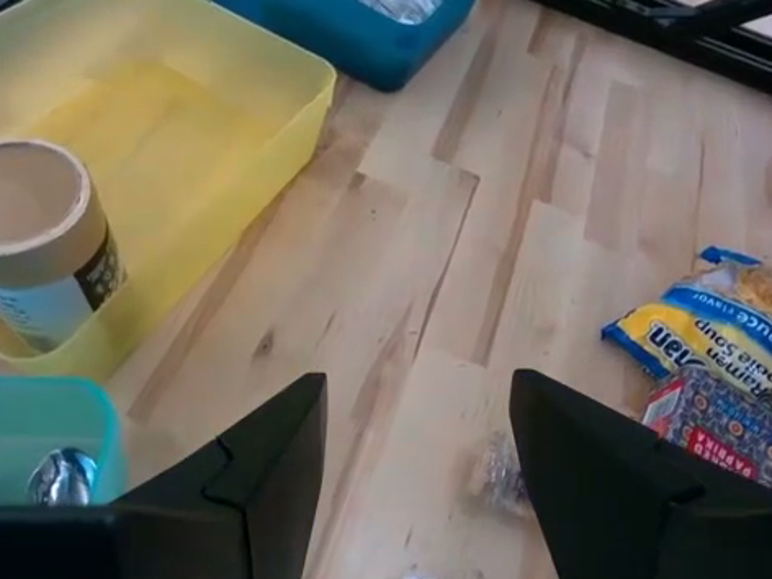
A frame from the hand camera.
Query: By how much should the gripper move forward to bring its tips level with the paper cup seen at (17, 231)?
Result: That'd be 9.4 cm.
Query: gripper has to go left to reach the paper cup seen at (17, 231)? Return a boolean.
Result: True
